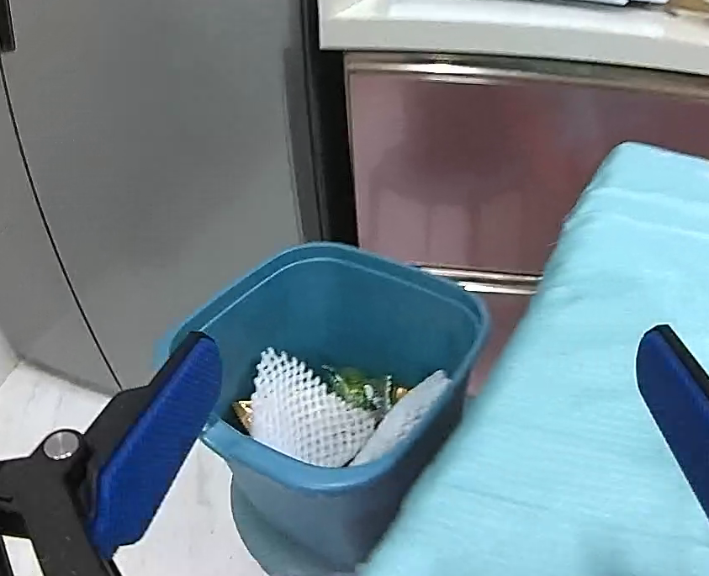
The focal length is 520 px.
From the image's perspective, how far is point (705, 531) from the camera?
0.17 m

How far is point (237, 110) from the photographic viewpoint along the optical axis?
60.5 cm

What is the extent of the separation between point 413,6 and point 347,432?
1.793ft

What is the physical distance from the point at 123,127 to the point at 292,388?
0.48 m

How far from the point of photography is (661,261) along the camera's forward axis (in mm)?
305

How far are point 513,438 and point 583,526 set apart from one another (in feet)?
0.18

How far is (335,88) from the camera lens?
0.70m

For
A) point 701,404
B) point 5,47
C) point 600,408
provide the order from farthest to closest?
point 5,47 > point 600,408 > point 701,404

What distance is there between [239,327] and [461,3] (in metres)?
0.53

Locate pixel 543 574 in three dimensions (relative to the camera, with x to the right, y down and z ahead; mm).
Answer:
(67, 115, 170)

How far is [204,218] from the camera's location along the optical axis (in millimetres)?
723

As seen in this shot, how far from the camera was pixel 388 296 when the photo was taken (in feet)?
1.40

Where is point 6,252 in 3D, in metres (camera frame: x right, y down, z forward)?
(-0.753, -0.033, 0.937)

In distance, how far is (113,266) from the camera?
2.771ft

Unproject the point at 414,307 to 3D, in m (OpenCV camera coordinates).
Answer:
(0.047, 0.016, 0.416)

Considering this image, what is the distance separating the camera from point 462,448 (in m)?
0.22

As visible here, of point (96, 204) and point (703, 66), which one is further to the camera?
point (96, 204)

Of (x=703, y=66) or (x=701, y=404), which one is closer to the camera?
(x=701, y=404)

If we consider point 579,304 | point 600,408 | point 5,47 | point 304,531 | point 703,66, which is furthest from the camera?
point 5,47

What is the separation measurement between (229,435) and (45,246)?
78.9 cm

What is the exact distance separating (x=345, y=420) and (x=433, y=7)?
0.53m

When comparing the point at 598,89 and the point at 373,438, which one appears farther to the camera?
the point at 598,89

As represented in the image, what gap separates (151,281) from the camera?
0.84m
